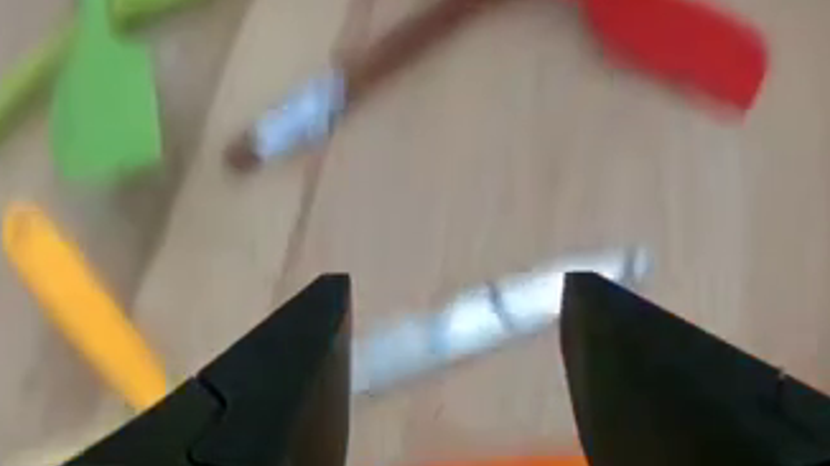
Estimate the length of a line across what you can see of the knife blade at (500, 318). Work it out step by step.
True size ≈ 2.0 cm
Edge pixels: (487, 283), (509, 343)
Size in the image = √((509 − 487)² + (343 − 283)²) = 64 px
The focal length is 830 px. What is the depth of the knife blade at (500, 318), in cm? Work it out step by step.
Distance from the camera = focal length × true size ÷ size in the image = 830 × 2.0 ÷ 64 = 25.9 cm
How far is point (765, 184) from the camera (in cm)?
27.4
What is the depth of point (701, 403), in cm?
6.9
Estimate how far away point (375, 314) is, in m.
0.27
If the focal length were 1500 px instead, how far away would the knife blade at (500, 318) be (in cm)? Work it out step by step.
Distance from the camera = focal length × true size ÷ size in the image = 1500 × 2.0 ÷ 64 = 46.9 cm
